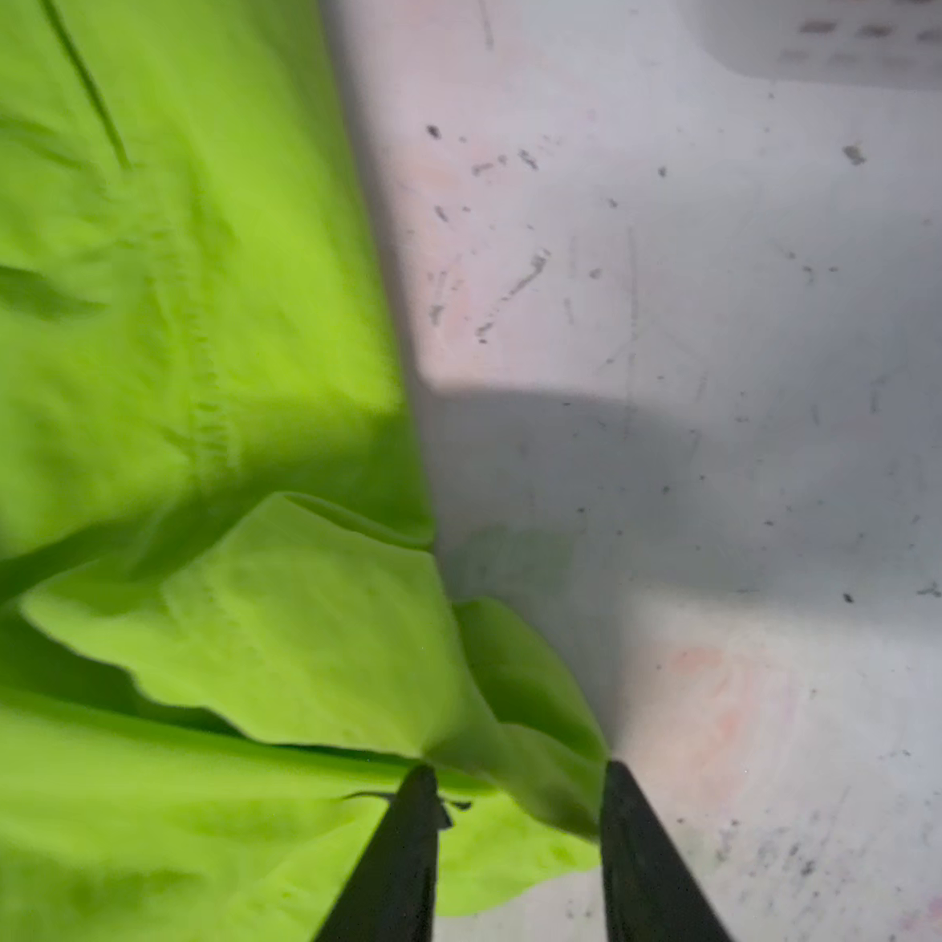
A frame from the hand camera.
**In tool terms, how much left/right and up/down until the tool tip points at the green fabric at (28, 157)? (in cm)**
left 12.6; up 9.5

**Camera-to-green fabric range? (in cm) Just the number.**
14.4

